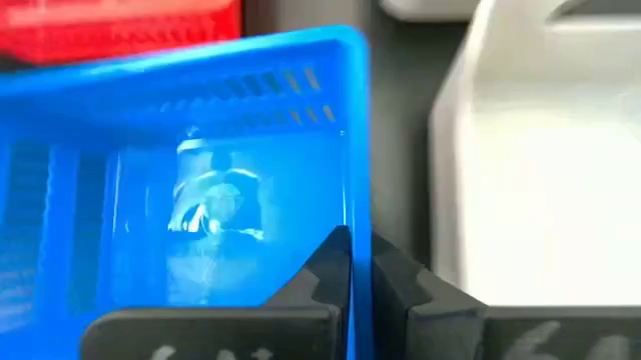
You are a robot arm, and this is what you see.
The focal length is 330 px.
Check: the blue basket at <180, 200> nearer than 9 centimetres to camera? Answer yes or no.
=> no
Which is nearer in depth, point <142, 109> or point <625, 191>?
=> point <142, 109>
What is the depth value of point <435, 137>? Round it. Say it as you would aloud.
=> seventeen centimetres
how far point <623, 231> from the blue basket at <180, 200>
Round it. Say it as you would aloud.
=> twenty-five centimetres
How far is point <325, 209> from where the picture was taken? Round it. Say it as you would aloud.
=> sixteen centimetres
